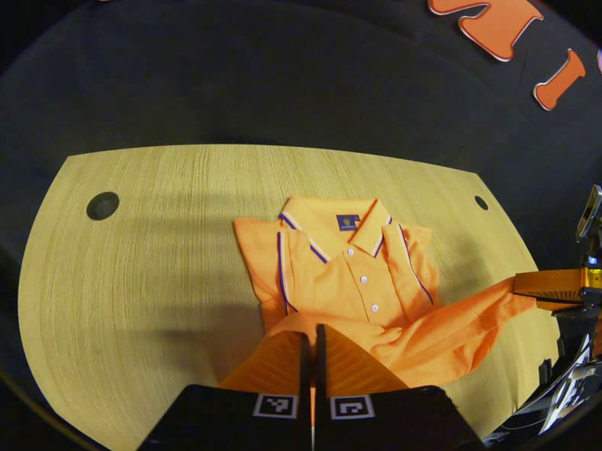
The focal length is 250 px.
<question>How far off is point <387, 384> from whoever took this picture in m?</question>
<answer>0.076</answer>
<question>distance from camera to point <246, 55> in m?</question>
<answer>0.272</answer>
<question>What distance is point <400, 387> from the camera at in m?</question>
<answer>0.073</answer>
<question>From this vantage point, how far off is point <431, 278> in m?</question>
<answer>0.326</answer>
